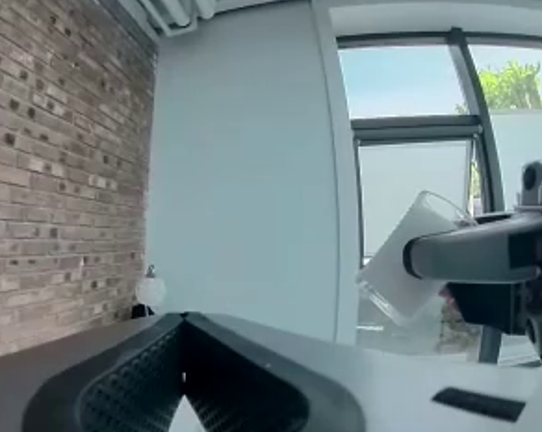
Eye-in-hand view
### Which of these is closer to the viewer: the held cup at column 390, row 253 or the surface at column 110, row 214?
The held cup at column 390, row 253

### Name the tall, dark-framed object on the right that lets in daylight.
A window.

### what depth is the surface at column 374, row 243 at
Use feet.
About 5.8 feet

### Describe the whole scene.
A wrist camera looks out over its dark gripper fingers into a bright room with a brick wall on the left and a plain pale wall in the middle. On the right, another robot arm's gripper holds a tilted, translucent cup in front of a dark-framed window. Some green foliage and sky are visible outside.

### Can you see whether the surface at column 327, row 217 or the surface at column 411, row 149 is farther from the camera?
The surface at column 411, row 149

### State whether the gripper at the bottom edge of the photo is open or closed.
It looks closed, or nearly so.

